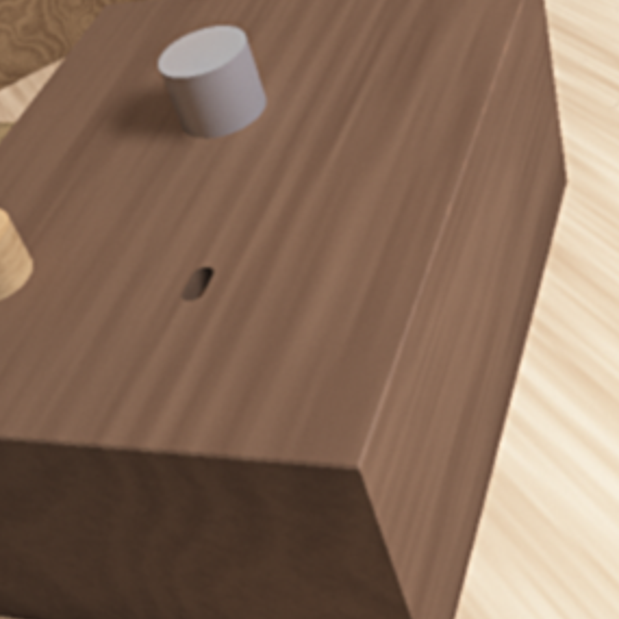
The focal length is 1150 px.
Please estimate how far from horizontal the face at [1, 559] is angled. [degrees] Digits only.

90

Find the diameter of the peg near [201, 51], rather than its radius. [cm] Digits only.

2

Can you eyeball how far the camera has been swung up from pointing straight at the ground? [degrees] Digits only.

50

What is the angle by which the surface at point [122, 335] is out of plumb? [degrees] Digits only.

90

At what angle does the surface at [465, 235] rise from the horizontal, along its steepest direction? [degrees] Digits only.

90

